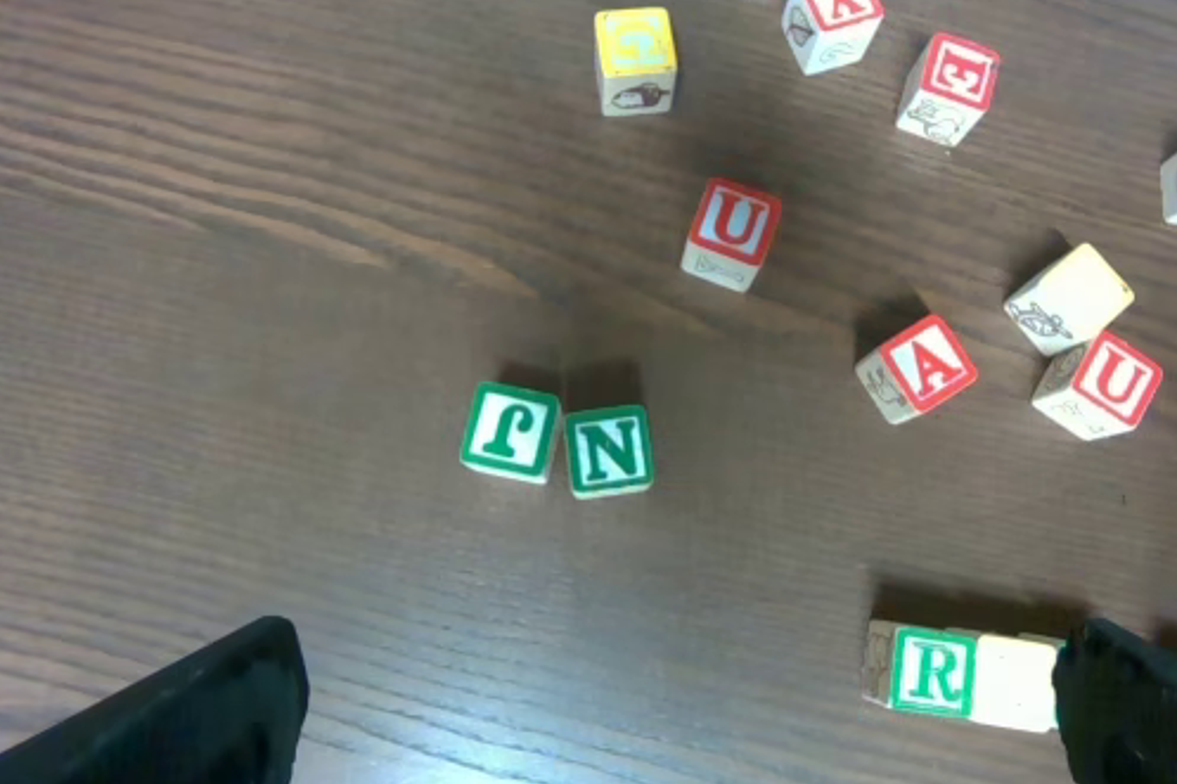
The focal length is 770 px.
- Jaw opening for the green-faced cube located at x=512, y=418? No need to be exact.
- Around 31 mm
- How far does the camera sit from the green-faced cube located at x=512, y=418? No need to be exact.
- Around 273 mm
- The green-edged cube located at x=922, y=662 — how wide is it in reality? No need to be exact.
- Around 39 mm
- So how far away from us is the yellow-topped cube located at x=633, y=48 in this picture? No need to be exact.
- Around 306 mm
